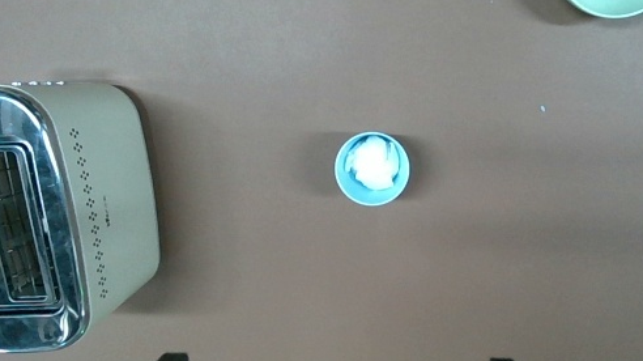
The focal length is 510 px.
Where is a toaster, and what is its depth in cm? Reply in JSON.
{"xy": [49, 158], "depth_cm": 44.0}
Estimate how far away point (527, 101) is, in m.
0.581
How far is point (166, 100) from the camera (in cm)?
59.6
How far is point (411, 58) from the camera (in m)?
0.575
